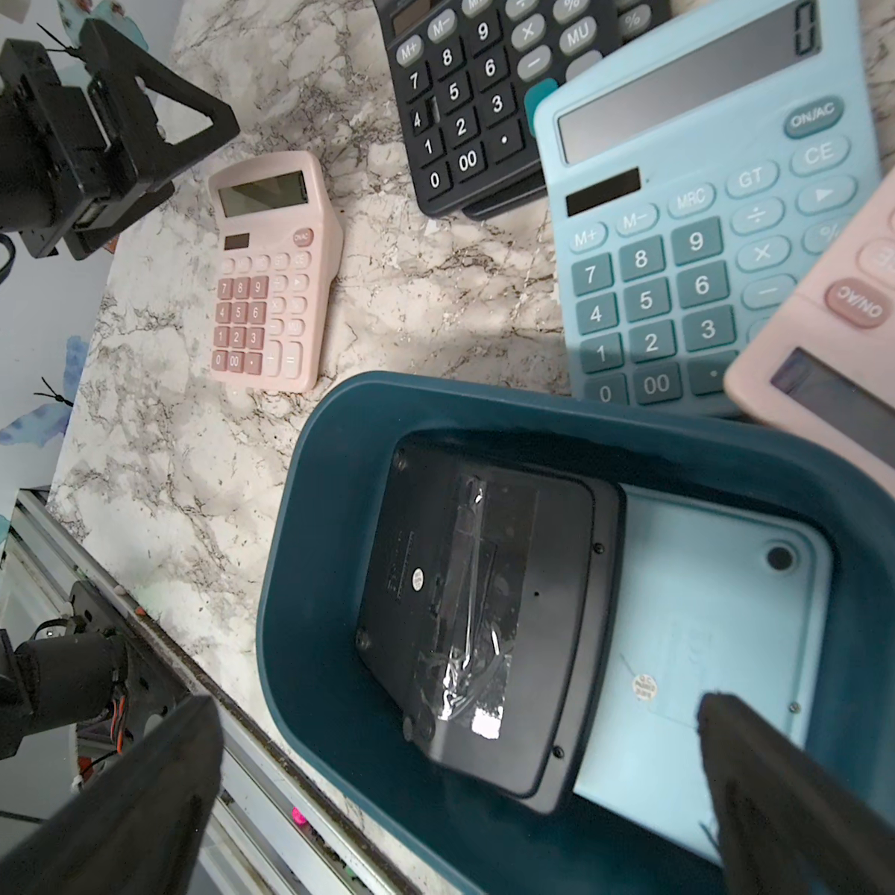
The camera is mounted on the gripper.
(1) To get the light blue calculator seen at (x=709, y=141) to the horizontal middle of the wrist-camera image, which way does it need to be moved sideways?
Solution: left
(2) In reach or out of reach: with a 500 millimetres straight-line reach from the fingertips, is the black calculator seen at (x=480, y=57) within reach? True or false?
Solution: true
